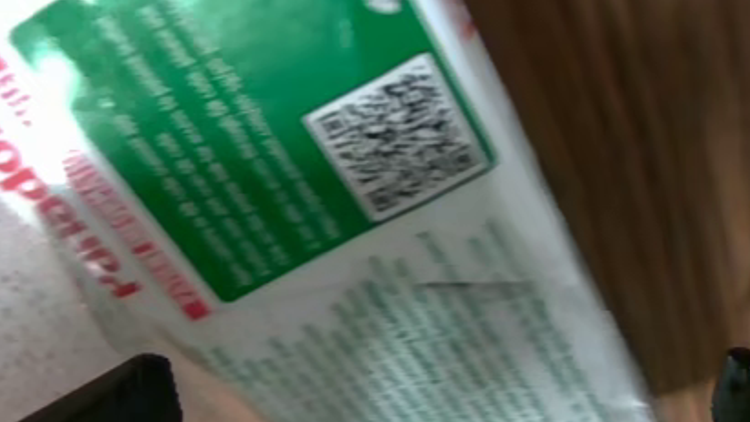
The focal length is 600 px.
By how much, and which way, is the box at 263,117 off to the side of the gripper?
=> 1.6 cm to the left.
